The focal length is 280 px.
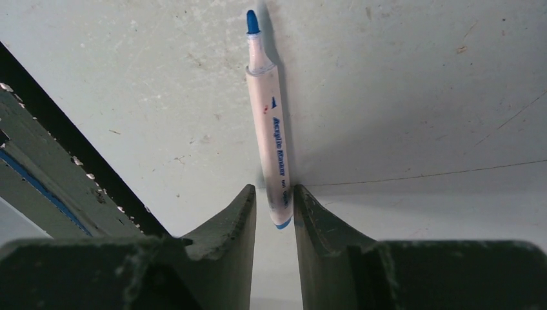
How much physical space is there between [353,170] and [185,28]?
96mm

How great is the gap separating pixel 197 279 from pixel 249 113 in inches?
3.46

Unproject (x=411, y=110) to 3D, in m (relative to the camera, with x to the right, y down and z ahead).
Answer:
(0.053, -0.017, 0.108)

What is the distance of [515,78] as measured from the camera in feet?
0.302

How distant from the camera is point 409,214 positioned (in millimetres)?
143

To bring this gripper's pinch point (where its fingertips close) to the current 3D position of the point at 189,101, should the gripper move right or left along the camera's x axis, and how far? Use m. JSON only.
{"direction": "left", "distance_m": 0.040}

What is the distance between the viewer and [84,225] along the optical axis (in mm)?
232

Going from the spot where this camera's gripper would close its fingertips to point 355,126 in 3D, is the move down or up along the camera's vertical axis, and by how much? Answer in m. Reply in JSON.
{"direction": "up", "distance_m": 0.030}

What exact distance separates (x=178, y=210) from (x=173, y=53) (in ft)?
0.373

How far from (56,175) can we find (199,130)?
0.438 feet

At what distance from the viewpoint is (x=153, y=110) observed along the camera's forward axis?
5.53 inches

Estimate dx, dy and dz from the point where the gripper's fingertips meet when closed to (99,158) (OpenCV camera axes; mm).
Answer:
(-114, -16, 30)

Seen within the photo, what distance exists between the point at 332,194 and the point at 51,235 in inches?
10.84

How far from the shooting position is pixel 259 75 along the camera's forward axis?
0.342ft

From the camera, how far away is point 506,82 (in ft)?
0.306

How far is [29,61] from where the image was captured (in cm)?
13.9

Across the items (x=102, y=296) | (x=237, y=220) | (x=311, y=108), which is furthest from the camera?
(x=311, y=108)

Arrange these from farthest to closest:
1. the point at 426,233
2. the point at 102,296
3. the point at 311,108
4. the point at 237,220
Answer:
the point at 426,233
the point at 311,108
the point at 237,220
the point at 102,296

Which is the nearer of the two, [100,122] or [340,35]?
[340,35]

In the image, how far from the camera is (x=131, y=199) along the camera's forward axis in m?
0.200

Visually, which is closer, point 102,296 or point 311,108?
point 102,296

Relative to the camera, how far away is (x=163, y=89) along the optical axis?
130mm

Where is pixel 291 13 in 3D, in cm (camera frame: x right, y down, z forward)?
(0.5, -4.9, 9.6)

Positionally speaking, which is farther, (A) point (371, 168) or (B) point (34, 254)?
(A) point (371, 168)

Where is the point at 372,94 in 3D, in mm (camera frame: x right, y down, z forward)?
(37, -24, 108)

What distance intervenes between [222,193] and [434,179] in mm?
114

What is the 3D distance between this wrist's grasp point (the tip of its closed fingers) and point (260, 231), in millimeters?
49
